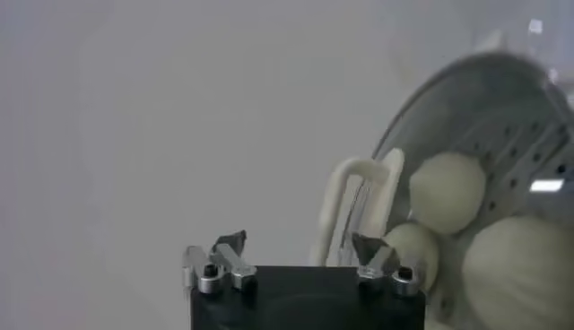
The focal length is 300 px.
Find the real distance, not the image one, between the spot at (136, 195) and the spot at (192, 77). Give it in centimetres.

Straight line: 23.8 cm.

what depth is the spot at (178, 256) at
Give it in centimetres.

Looks like 50.7 cm.

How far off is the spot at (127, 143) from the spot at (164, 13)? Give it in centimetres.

Straight line: 26.1 cm.

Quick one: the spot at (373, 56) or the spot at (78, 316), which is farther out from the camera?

The farther one is the spot at (373, 56).

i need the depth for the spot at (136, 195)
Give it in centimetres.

The camera is 51.8 cm from the spot at (136, 195).

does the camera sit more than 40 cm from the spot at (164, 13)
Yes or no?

Yes

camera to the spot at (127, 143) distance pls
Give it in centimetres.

That's 53.3 cm.

